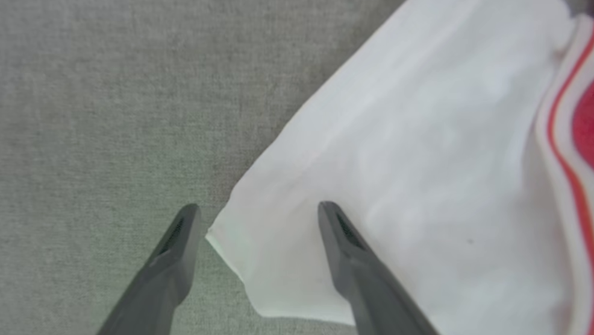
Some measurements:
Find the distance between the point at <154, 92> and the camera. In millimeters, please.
120 millimeters
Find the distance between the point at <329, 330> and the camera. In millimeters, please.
151 millimeters
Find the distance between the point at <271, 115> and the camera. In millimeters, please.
126 millimeters
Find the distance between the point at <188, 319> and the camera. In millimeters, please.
143 millimeters
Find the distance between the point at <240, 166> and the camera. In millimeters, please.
128 millimeters
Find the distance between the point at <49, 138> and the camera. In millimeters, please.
118 millimeters
